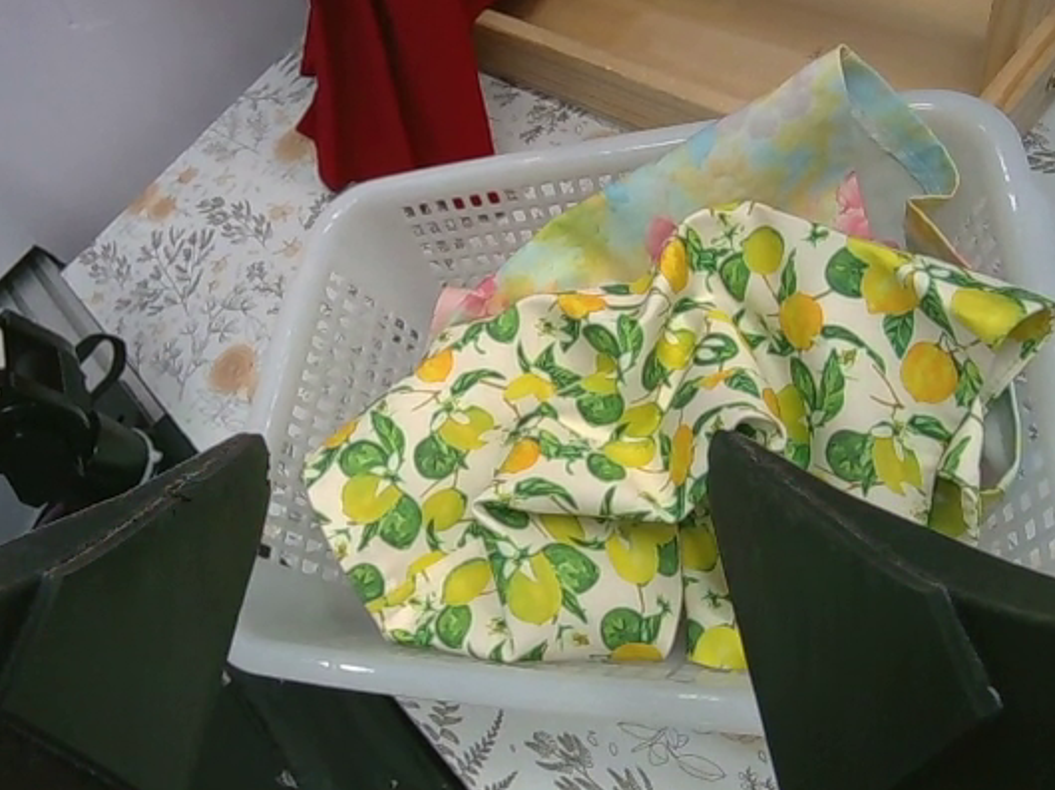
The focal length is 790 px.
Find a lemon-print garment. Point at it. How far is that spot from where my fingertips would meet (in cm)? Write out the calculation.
Where the fingertips would meet: at (487, 451), depth ≈ 14.9 cm
Lemon-print garment: at (514, 506), depth ≈ 30.9 cm
Forward = object depth - fingertip depth = 30.9 - 14.9 = 16.0 cm
Right of the fingertips ≈ 0.9 cm
Down from the fingertips ≈ 4.2 cm
Total distance = sqrt(forward^2 + right^2 + down^2) = sqrt(16.0^2 + 0.9^2 + 4.2^2) = 16.6 cm
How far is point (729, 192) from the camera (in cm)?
35.2
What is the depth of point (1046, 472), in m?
0.27
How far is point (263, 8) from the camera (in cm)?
75.4
